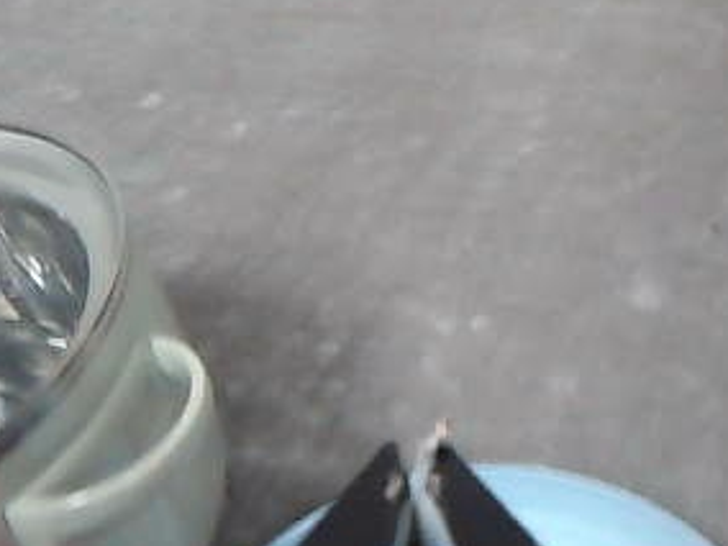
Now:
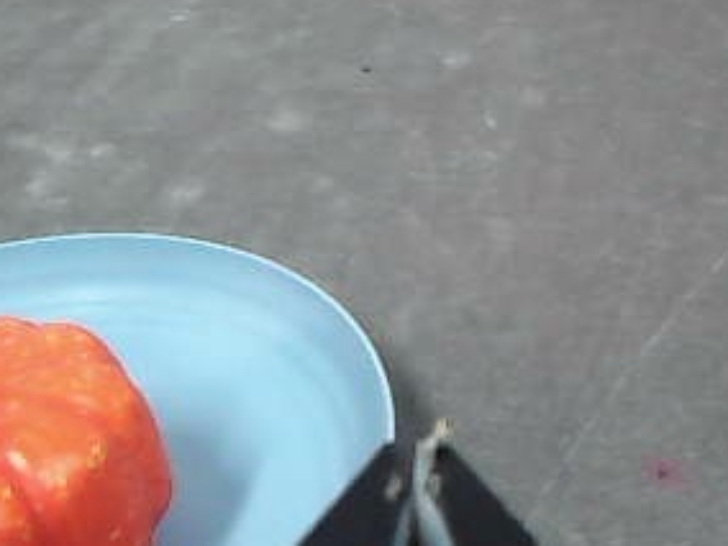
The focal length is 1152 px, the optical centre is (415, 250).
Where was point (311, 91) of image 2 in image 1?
[666, 255]
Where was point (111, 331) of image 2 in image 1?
out of view
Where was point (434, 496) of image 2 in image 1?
on the gripper
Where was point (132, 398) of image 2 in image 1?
out of view
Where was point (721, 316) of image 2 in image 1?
out of view
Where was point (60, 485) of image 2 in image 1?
out of view
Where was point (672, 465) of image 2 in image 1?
out of view
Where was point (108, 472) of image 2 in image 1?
out of view
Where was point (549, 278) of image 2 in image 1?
out of view
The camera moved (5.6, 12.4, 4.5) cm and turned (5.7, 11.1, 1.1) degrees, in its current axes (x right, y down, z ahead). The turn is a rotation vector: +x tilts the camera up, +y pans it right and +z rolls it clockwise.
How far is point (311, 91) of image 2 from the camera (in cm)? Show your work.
Same point in image 1: (666, 255)
Lens distortion: small
Corrected for the turn = (666, 255) rotated by (-5.7, -11.1, -1.1) degrees = (441, 366)
Disparity in y = 366 - 91 = 275 px
Pixels from centre = 366 - 250 = 116 px
Depth = (focal length * move down - pixels from centre * move ahead) / disparity = (1152 * 12.4 - 116 * 4.5) / 275 = (14284.8 - 522) / 275 = 13762.8 / 275 = 50.0 cm
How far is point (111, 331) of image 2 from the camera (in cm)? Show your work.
Same point in image 1: out of view, so can't triangulate
Depth by eye ~ 35.1 cm
